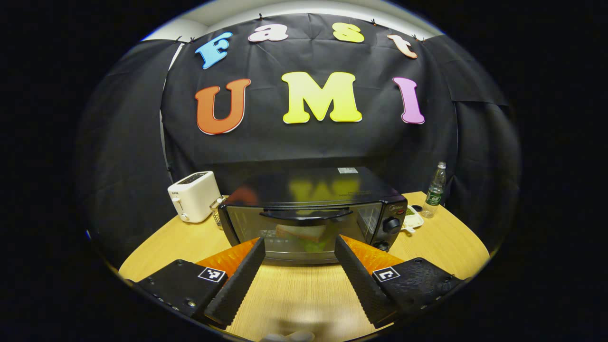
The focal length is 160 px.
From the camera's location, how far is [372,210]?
212mm

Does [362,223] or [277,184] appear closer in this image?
[362,223]

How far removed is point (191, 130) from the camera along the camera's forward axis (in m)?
0.562

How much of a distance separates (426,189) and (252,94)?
106.8cm

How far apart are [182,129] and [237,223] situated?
68.6 cm

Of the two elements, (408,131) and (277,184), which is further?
(408,131)

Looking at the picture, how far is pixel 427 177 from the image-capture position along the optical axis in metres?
0.636

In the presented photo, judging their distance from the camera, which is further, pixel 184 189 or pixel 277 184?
pixel 184 189

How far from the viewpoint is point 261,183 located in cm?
32.2

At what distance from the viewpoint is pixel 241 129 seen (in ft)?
1.884

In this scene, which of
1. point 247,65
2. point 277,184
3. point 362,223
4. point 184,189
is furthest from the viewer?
point 247,65

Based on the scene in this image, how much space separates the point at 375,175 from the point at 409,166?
47.4 centimetres

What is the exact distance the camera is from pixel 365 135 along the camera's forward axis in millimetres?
579

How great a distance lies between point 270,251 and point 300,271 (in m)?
0.090

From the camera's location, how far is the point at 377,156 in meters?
0.601

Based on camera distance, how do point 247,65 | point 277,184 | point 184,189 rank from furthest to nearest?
1. point 247,65
2. point 184,189
3. point 277,184

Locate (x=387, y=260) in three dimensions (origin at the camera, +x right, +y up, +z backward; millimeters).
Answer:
(65, -74, -84)

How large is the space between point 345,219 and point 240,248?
161 mm

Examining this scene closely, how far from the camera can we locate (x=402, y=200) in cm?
20.2

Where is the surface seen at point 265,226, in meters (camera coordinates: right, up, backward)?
(-0.061, -0.098, -0.235)

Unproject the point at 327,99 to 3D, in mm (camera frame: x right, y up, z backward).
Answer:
(107, 354, -550)

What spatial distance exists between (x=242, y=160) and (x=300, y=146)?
25.5 cm

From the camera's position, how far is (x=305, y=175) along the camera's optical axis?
350mm
